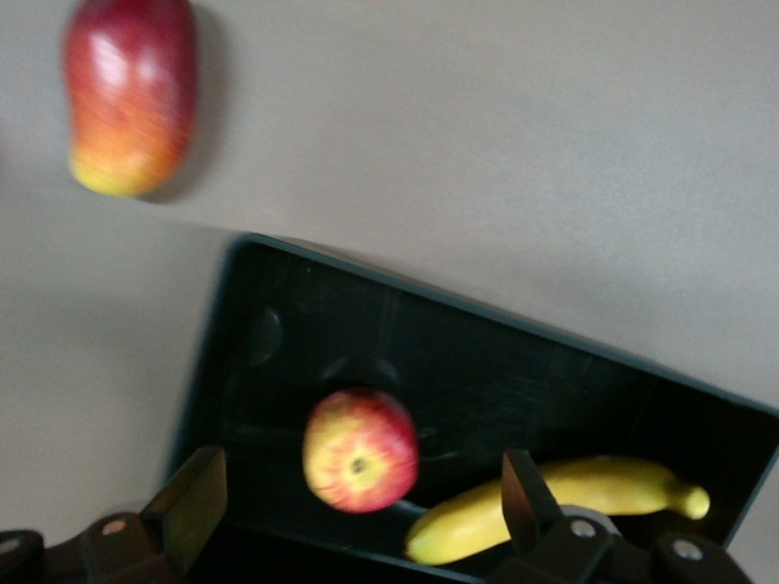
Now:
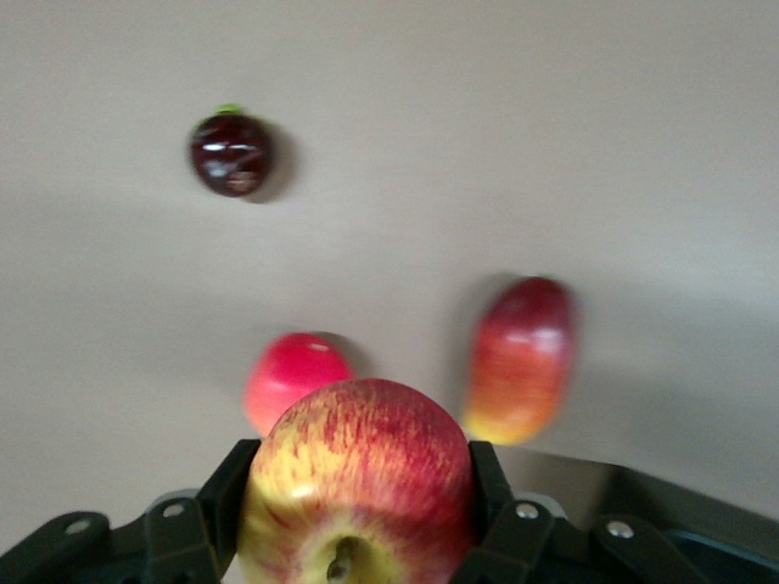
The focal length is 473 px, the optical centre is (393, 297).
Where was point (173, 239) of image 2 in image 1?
out of view
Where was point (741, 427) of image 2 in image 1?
[415, 190]
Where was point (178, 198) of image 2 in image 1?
out of view
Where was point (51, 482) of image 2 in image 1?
out of view
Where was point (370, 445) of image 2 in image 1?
out of view
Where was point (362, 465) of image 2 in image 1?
out of view
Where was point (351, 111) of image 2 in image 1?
out of view
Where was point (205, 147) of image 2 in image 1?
out of view
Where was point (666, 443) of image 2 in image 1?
[338, 211]
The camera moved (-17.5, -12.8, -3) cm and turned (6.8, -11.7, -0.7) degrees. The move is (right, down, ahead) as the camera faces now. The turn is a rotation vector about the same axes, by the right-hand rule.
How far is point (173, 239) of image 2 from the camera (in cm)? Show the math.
In image 1: out of view, so can't triangulate
Depth ~ 38.6 cm
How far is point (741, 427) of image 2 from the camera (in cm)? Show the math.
In image 1: (415, 190)
Lens distortion: small
With the camera's turn undone = (415, 190) rotated by (-6.8, 11.7, 0.7) degrees = (514, 246)
Disparity in x = 514 - 741 = -227 px
Pixels from centre = 514 - 393 = 121 px
Depth = (focal length * move right - pixels from centre * move ahead) / disparity = (473 * (-17.5) - 121 * (-3)) / (-227) = (-8277.5 - (-363)) / (-227) = -7914.5 / (-227) = 34.9 cm
